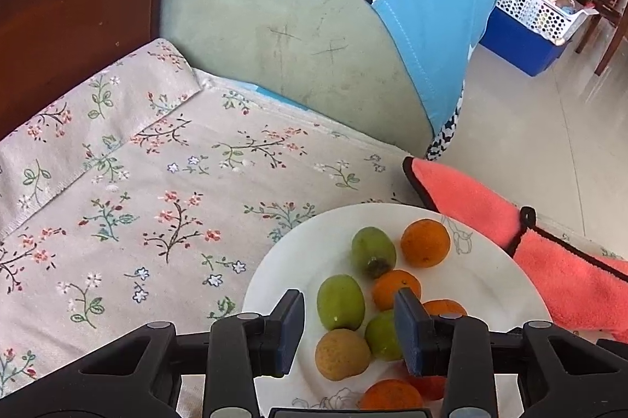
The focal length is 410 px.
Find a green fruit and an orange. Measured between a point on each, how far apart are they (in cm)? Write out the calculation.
Green fruit: at (340, 297), depth ≈ 22.1 cm
Orange: at (425, 243), depth ≈ 26.1 cm
Difference across the image ≈ 6.0 cm
Depth difference = 26.1 - 22.1 = 4.0 cm
Total distance = √(difference across the image² + depth difference²) = √(6.0² + 4.0²) = 7.2 cm
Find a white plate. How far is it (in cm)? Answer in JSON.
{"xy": [477, 275], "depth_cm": 28.0}
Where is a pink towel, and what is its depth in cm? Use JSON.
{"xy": [586, 292], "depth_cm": 27.3}
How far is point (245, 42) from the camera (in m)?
0.370
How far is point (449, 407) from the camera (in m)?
0.065
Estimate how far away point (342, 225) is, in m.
0.279
